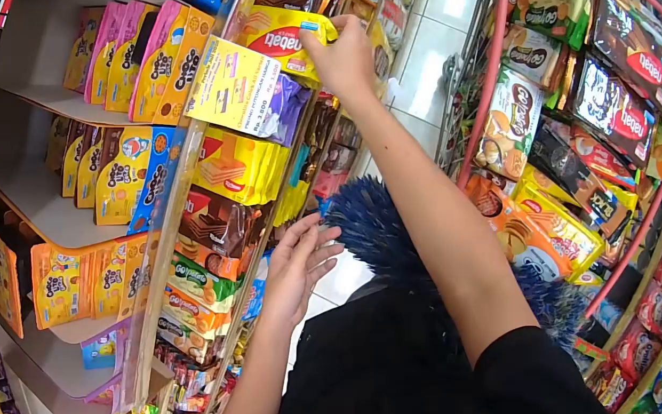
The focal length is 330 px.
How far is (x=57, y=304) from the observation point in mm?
235

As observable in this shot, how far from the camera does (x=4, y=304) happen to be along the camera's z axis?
0.192m

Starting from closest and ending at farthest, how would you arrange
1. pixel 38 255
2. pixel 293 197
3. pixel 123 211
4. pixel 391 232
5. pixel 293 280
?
pixel 38 255
pixel 123 211
pixel 293 280
pixel 391 232
pixel 293 197

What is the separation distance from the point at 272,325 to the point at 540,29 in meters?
0.498

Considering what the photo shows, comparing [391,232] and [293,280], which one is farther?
[391,232]

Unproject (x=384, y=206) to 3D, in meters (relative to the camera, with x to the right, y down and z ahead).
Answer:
(0.067, -0.001, 0.404)

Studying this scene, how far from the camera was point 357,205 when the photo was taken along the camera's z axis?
41.1cm

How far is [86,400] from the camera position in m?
0.271

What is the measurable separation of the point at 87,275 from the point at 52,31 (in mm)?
305

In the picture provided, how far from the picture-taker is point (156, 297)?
343 mm

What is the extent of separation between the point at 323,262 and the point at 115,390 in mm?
347

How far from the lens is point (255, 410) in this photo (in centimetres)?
33.3

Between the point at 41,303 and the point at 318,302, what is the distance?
115.8 centimetres

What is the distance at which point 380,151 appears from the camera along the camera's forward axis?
32.1 centimetres

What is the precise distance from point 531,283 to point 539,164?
157 millimetres

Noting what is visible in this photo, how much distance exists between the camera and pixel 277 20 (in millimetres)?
377

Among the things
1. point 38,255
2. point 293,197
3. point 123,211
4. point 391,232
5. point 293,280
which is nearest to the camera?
point 38,255

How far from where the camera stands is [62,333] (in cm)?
23.6

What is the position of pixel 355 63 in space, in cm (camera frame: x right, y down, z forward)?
(3.1, -15.4, 33.2)

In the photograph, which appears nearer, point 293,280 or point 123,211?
point 123,211

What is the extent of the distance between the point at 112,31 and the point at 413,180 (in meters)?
0.327

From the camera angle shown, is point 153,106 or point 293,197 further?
point 293,197

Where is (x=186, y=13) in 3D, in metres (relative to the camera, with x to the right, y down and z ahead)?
(-0.114, -0.167, 0.224)
